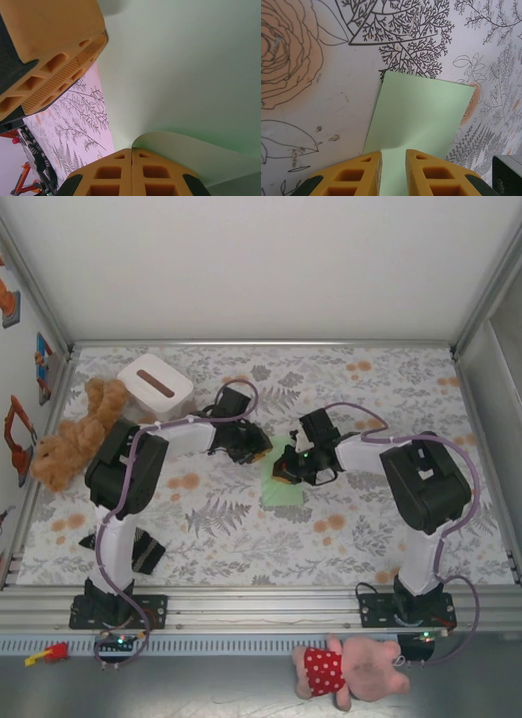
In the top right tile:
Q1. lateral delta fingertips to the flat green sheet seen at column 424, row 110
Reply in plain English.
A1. The left/right gap between the gripper fingers and the flat green sheet seen at column 424, row 110 measures 2.0 centimeters to the right.

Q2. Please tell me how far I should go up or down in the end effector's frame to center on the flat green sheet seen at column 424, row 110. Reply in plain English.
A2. Looking through the wrist camera, the vertical separation between the gripper's forward line and the flat green sheet seen at column 424, row 110 is 2.0 centimeters up.

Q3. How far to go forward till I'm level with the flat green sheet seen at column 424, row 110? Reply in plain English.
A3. The gripper's remaining advance to be level with the flat green sheet seen at column 424, row 110 is 2.0 centimeters.

